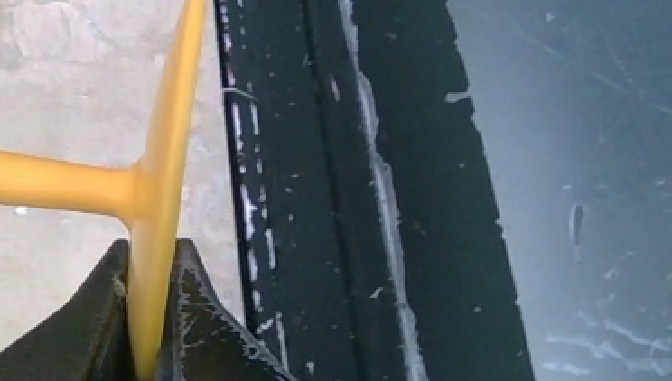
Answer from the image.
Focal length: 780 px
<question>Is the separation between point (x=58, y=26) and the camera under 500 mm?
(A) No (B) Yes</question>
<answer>B</answer>
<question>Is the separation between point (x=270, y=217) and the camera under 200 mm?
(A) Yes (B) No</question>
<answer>B</answer>
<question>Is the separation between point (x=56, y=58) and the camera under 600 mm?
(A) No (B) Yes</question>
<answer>B</answer>
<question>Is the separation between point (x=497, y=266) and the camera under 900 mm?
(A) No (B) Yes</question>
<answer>B</answer>
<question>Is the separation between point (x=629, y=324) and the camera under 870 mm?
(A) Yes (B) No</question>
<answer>A</answer>
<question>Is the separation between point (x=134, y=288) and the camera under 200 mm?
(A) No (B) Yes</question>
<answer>B</answer>
